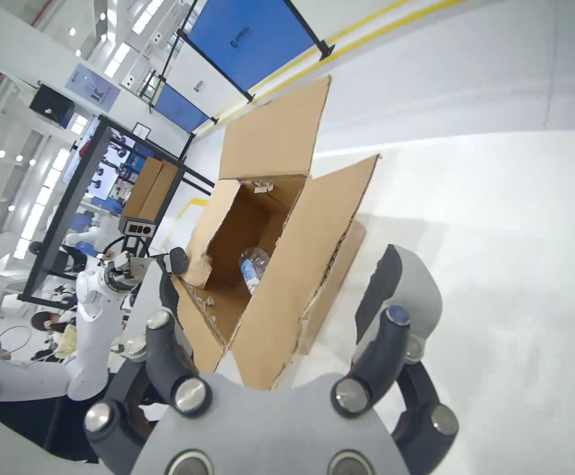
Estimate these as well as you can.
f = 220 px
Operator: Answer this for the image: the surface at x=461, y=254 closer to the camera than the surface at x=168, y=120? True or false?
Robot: true
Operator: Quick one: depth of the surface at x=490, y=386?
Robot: approximately 200 millimetres
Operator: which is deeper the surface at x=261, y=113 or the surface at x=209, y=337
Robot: the surface at x=261, y=113
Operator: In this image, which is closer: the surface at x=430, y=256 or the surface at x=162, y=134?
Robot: the surface at x=430, y=256
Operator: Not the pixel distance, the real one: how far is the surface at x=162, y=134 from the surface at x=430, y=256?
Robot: approximately 4592 millimetres
